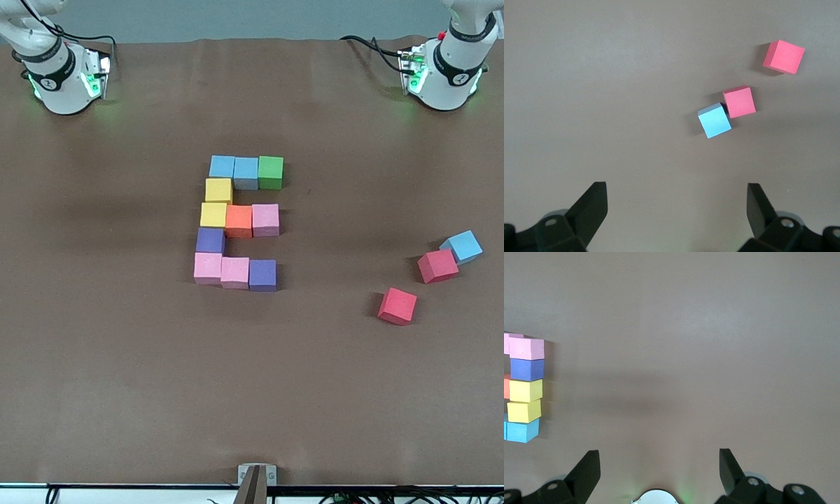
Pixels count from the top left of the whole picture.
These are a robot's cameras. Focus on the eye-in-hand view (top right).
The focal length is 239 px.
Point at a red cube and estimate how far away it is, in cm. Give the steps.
Pixel: (739, 102)
Opposite edges: (736, 88), (742, 115)
Apparent size = √((742 - 736)² + (115 - 88)²) = 28 px
Real size ≈ 6.5 cm
Distance = focal length × real size / apparent size = 239 × 6.5 / 28 = 55.5 cm
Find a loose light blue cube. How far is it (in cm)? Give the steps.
Pixel: (714, 122)
Opposite edges: (702, 125), (727, 114)
Apparent size = √((727 - 702)² + (125 - 114)²) = 27 px
Real size ≈ 6.4 cm
Distance = focal length × real size / apparent size = 239 × 6.4 / 27 = 56.7 cm
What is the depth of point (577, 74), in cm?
60.3
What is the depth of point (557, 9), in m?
0.578
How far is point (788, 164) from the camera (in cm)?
63.2
